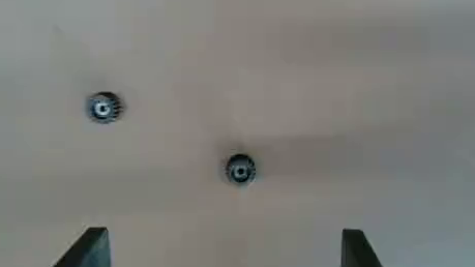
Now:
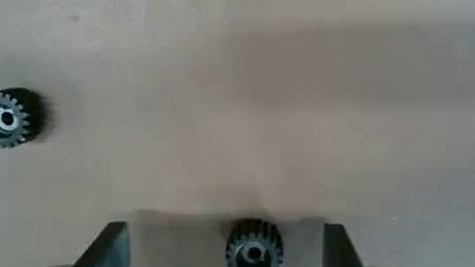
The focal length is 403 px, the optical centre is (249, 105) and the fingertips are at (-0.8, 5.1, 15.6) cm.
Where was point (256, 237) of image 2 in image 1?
[241, 163]
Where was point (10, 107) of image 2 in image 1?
[106, 102]
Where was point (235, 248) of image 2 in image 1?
[230, 169]
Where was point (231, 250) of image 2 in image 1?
[228, 170]
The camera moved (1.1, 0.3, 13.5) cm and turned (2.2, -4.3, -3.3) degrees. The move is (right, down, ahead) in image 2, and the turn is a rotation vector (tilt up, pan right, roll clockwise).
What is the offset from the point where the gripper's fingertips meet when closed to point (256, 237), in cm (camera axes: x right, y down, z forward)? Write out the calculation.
Match in image 1: (241, 163)
Lens distortion: small
Corrected for the turn = (241, 163) rotated by (-2.2, 4.3, 3.3) degrees = (267, 179)
Shift in y = 179 − 237 = -58 px
Pixels from centre = 179 − 105 = 74 px
Depth = (focal length × move down − pixels from centre × move ahead) / shift = (403 × 0.3 − 74 × 13.5) / (-58) = (120.9 − 999) / (-58) = -878.1 / (-58) = 15.1 cm
Right of the camera = (x − centre x) × depth / focal length = (256 − 249) × 15.1 / 403 = 0.3 cm
Down from the camera = (y − centre y) × depth / focal length = (237 − 105) × 15.1 / 403 = 4.9 cm
From the fingertips = (right, down, depth) − fingertips = (0.3, 4.9, 15.1) − (-0.8, 5.1, 15.6) = (1.1, -0.2, -0.5) cm
Between the fingers? yes
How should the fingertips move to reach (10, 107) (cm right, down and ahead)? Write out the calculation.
Match in image 1: (106, 102)
Lens distortion: small
Corrected for the turn = (106, 102) rotated by (-2.2, 4.3, 3.3) degrees = (139, 110)
Shift in x = 139 − 10 = 129 px
Pixels from centre = 139 − 249 = -110 px
Depth = (focal length × move right − pixels from centre × move ahead) / shift = (403 × 1.1 − (-110) × 13.5) / 129 = (443.3 − (-1485)) / 129 = 1928.3 / 129 = 14.9 cm
Right of the camera = (x − centre x) × depth / focal length = (10 − 249) × 14.9 / 403 = -8.8 cm
Down from the camera = (y − centre y) × depth / focal length = (107 − 105) × 14.9 / 403 = 0.1 cm
From the fingertips = (right, down, depth) − fingertips = (-8.8, 0.1, 14.9) − (-0.8, 5.1, 15.6) = (-8.0, -5.0, -0.7) cm
Between the fingers? no
